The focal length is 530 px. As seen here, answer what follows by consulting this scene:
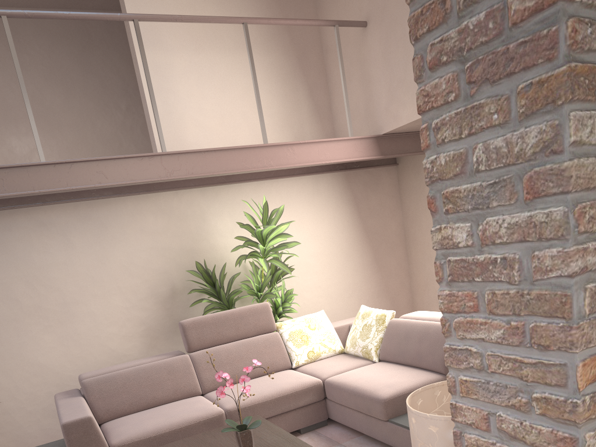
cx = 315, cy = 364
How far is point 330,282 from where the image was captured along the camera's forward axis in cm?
576

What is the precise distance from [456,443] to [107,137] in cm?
621

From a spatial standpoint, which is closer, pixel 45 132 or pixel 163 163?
pixel 163 163

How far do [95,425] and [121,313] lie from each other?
179 centimetres

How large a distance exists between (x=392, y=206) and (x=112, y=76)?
3.58 m

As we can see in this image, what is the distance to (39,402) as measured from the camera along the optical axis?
4.57 m

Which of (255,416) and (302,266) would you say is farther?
(302,266)

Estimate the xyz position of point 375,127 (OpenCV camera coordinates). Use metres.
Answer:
(0.57, -2.26, 5.04)

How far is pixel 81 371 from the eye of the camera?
4699 millimetres

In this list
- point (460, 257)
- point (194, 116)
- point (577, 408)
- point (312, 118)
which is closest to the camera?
point (577, 408)

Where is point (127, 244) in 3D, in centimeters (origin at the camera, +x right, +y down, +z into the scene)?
(-169, -108, 474)

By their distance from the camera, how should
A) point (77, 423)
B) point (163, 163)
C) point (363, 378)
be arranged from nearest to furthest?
point (77, 423) < point (363, 378) < point (163, 163)

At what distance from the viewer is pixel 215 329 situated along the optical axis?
4.26m

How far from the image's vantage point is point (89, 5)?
5.82m

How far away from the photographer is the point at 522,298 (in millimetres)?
1122

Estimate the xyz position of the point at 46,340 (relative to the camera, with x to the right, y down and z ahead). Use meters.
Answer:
(-2.31, -0.21, 4.53)

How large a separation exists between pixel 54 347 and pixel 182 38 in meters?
3.02

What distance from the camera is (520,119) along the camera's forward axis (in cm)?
102

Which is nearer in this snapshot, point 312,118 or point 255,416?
point 255,416

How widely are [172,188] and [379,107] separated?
2.06 m

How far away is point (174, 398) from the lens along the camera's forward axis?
399 centimetres

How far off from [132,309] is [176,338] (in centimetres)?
48

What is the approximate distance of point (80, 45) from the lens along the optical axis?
5.92 metres
